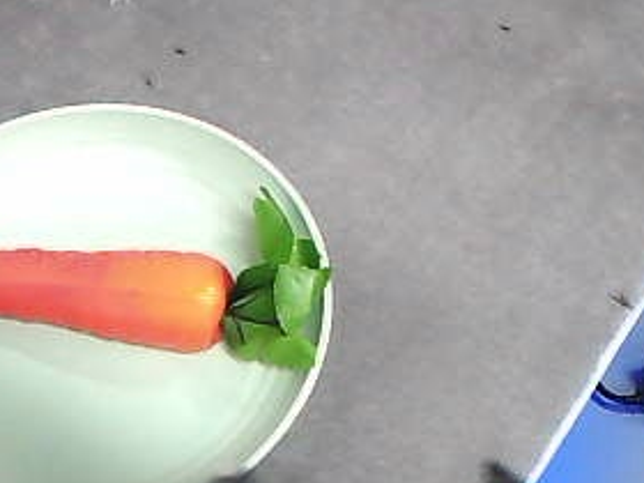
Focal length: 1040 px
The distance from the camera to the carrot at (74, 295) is 427 millimeters.
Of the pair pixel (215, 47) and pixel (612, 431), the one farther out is pixel (612, 431).
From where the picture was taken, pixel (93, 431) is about 427 millimeters away.
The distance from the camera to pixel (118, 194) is 483 millimeters.
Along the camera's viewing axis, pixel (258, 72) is 525 millimeters out.
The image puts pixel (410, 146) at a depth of 502 millimeters.
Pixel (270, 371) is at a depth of 436 millimeters.
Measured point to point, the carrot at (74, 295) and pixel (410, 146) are 175 millimeters apart.
